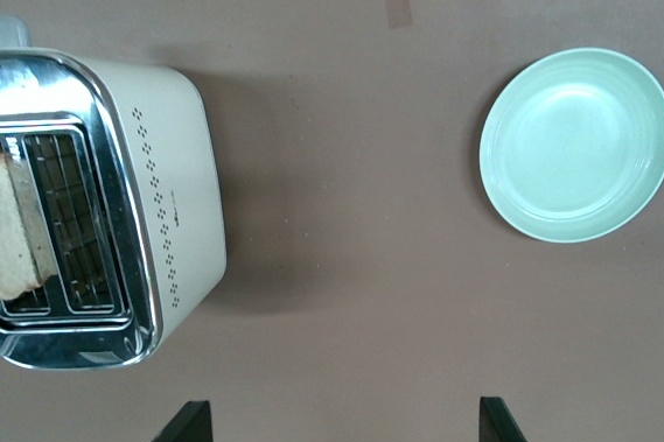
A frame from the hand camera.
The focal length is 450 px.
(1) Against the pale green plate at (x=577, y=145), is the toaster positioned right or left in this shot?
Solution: Left.
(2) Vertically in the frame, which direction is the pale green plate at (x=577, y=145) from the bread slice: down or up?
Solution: Up.
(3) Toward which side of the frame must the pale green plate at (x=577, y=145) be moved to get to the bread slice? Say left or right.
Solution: Left.
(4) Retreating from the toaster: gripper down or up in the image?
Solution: Down.
